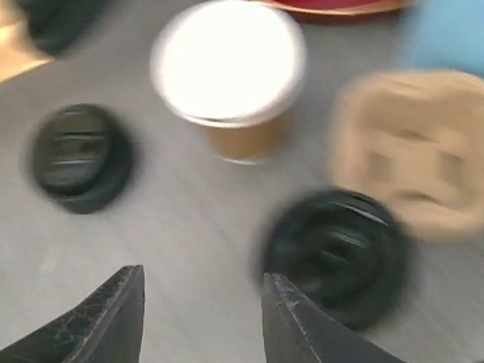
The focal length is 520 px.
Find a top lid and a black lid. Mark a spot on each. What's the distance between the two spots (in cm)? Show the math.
Top lid: pixel (230, 57), depth ≈ 33.1 cm
Black lid: pixel (338, 245), depth ≈ 28.4 cm
Offset across the image ≈ 13.1 cm
Depth offset = 33.1 - 28.4 = 4.7 cm
Straight-line distance = sqrt(offset across the image^2 + depth offset^2) = sqrt(13.1^2 + 4.7^2) = 13.9 cm
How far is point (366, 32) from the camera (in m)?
0.435
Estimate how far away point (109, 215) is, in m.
0.433
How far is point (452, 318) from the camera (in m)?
0.356
